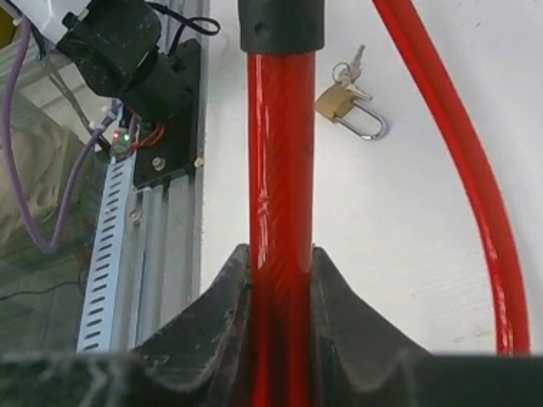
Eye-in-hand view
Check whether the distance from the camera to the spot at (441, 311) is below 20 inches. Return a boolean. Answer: true
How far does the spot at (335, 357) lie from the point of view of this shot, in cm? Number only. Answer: 8
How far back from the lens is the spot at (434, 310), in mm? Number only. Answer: 355
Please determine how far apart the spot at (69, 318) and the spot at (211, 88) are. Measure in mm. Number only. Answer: 294
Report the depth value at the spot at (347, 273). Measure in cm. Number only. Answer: 40
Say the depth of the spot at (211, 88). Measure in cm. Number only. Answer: 59
